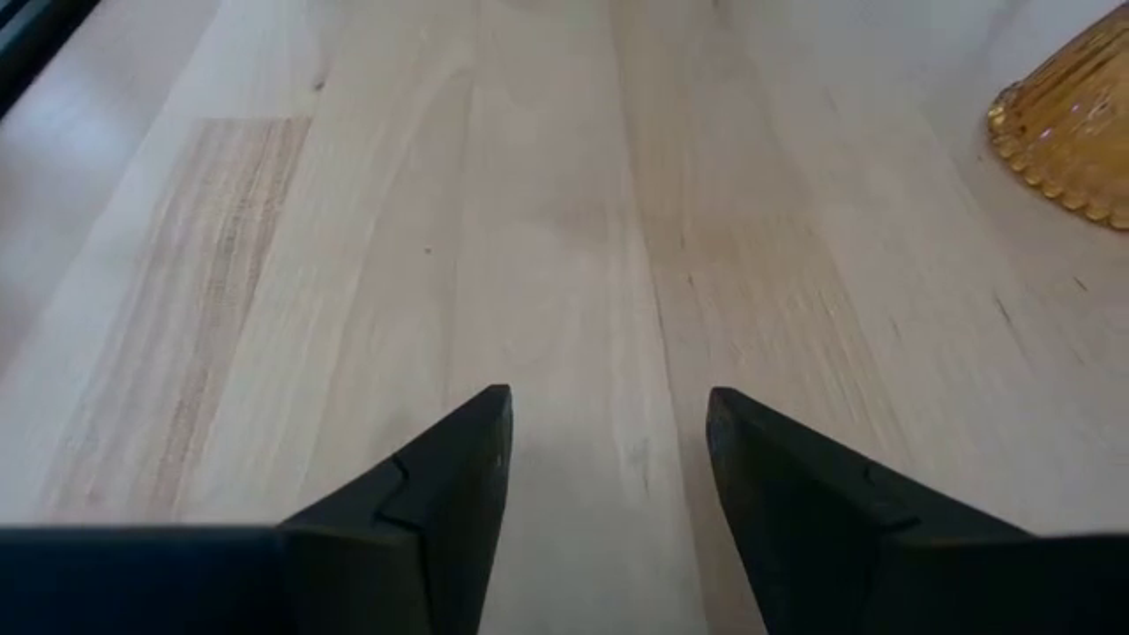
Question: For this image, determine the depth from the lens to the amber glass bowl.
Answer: 15.6 cm

